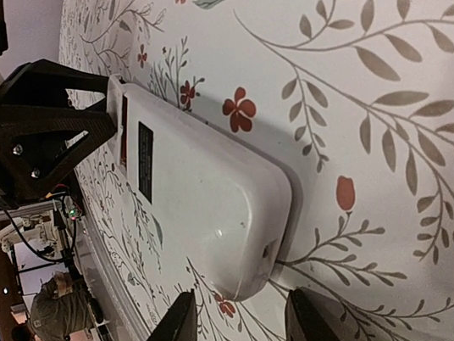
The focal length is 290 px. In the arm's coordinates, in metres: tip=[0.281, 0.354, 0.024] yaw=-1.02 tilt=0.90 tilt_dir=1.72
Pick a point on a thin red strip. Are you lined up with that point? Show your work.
Thin red strip: at (124, 127)
Spot straight below the gripper: (241, 303)
Gap right in the image ~ -0.086 m
Gap up in the image ~ 0.061 m
Image right, in the arm's axes = (cos(yaw), sin(yaw)) = (cos(-1.02), sin(-1.02)) = (0.523, -0.852)
Image up, in the arm's axes = (-sin(yaw), cos(yaw)) = (0.852, 0.523)
Move = gap right * image right + gap up * image up = -0.086 * (0.523, -0.852) + 0.061 * (0.852, 0.523) = (0.007, 0.105) m
New position = tip + move = (0.281, 0.354) + (0.007, 0.105) = (0.288, 0.459) m
Length of the move = sqrt(0.007**2 + 0.105**2) = 0.105 m
Lined up (within 0.02 m)? 0.105 >= 0.02, so no
